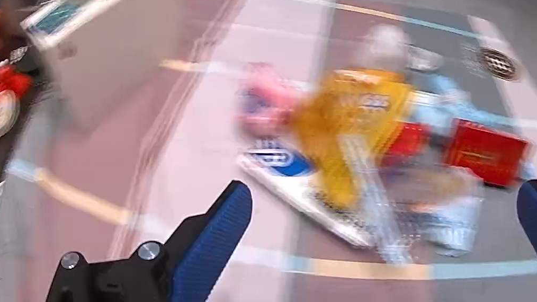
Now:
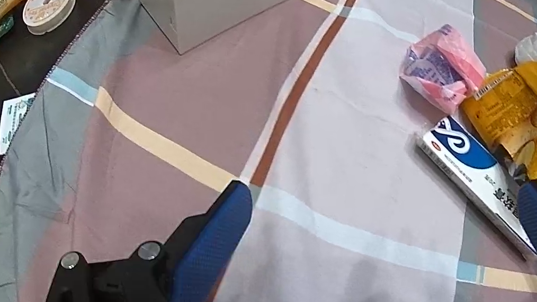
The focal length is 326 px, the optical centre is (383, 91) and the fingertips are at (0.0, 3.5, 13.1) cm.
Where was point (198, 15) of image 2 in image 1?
[93, 101]
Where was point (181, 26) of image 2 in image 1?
[81, 113]
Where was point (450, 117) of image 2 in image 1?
[277, 138]
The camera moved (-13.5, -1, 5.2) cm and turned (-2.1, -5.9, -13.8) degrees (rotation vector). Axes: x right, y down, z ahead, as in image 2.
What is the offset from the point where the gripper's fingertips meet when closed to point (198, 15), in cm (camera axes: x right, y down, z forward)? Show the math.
Same point in image 1: (93, 101)
Lens distortion: too large to triangulate
Depth ≈ 21.1 cm
Right of the camera ≈ -13.9 cm
Down from the camera ≈ -5.7 cm
From the fingertips = (right, down, depth) − fingertips = (-13.9, -5.7, 21.1) − (0.0, 3.5, 13.1) = (-13.9, -9.2, 8.0) cm
Between the fingers? no
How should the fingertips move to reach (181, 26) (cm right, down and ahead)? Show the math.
Same point in image 1: (81, 113)
Lens distortion: too large to triangulate
Depth ≈ 20.2 cm
Right of the camera ≈ -14.8 cm
Down from the camera ≈ -4.8 cm
From the fingertips = (right, down, depth) − fingertips = (-14.8, -4.8, 20.2) − (0.0, 3.5, 13.1) = (-14.8, -8.3, 7.1) cm
Between the fingers? no
